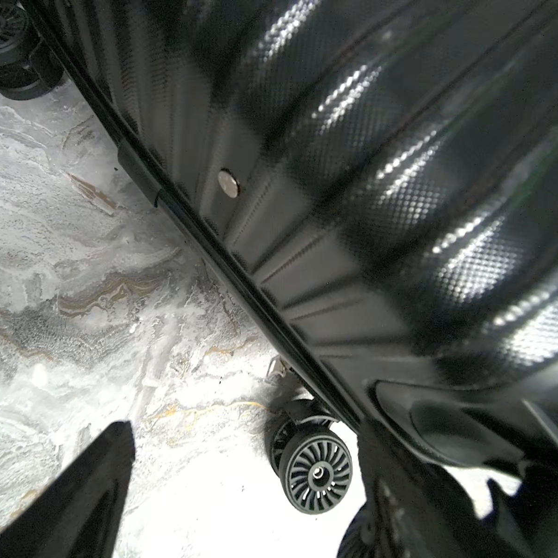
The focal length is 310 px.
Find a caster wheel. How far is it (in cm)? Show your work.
Position in the image: (315, 460)
Edges: (284, 449), (345, 492)
Apparent span = √((345 − 284)² + (492 − 449)²) = 75 px
True span ≈ 5.5 cm
Distance from the camera = focal length × true span / apparent span = 310 × 5.5 / 75 = 22.7 cm
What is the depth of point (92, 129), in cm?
27.6
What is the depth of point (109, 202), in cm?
26.6
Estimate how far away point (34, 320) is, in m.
0.239
